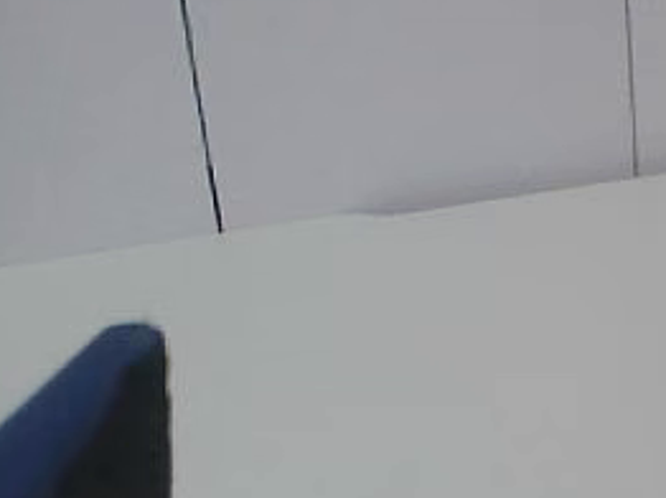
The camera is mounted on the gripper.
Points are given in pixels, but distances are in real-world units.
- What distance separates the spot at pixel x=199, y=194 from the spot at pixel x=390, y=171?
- Roughly 6.8 in in a straight line.
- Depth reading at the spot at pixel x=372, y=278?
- Its depth is about 40.4 in.
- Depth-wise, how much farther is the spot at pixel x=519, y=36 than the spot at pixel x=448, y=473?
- Estimated 12.6 in.
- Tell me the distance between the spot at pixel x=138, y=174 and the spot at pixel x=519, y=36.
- That's roughly 14.2 in.
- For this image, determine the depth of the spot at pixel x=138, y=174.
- It's 44.4 in away.
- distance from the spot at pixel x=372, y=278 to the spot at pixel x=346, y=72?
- Around 7.7 in.
